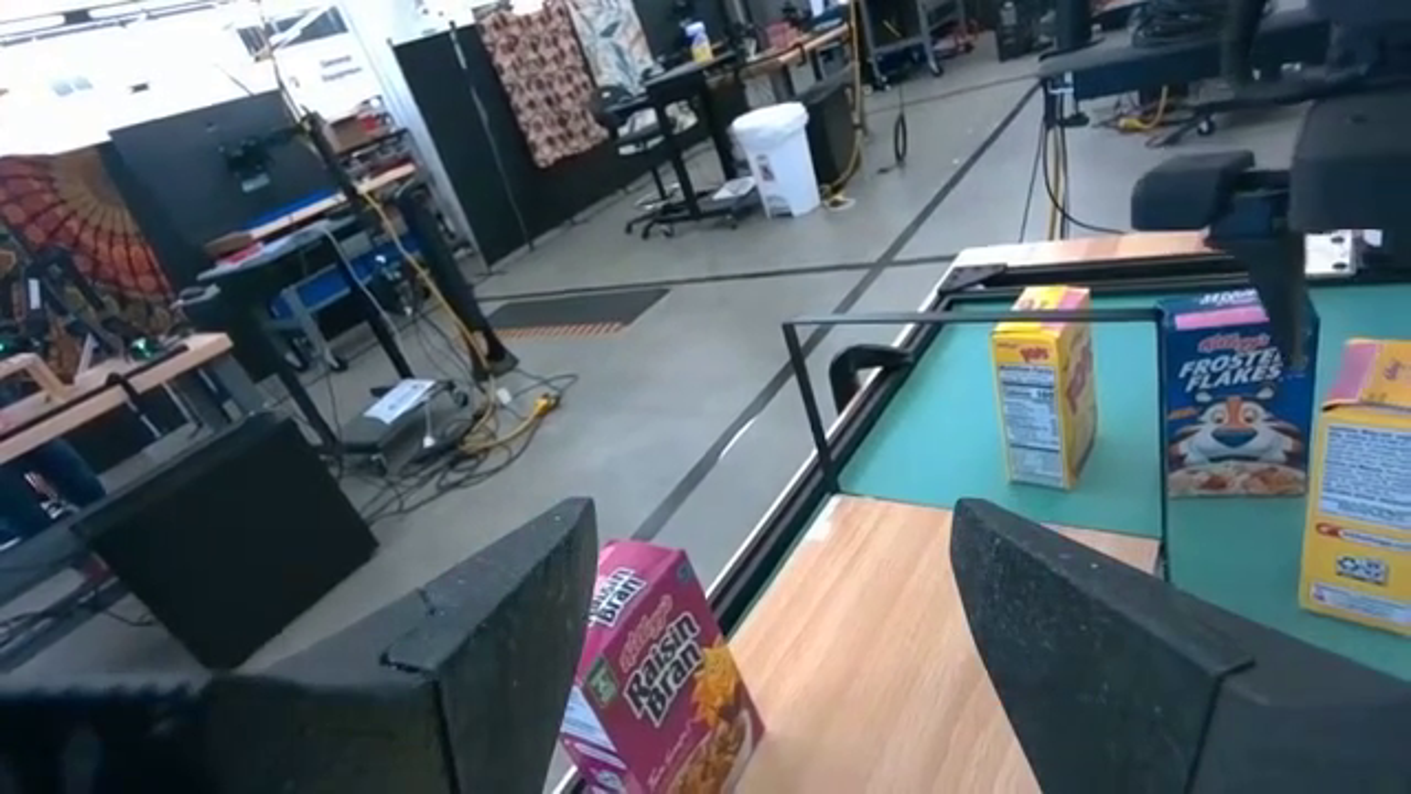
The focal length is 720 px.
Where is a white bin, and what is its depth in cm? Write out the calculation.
Location: (772, 135)
Edges: (751, 165), (810, 156)
Span in the image = √((810 − 751)² + (165 − 156)²) = 60 px
True span ≈ 35.4 cm
Depth = focal length × true span ÷ span in the image = 720 × 35.4 ÷ 60 = 424.8 cm
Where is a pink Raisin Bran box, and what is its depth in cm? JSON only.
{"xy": [664, 728], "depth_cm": 28.7}
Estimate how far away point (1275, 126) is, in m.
3.080
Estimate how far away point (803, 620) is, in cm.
40.6
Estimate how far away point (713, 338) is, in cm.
314.7
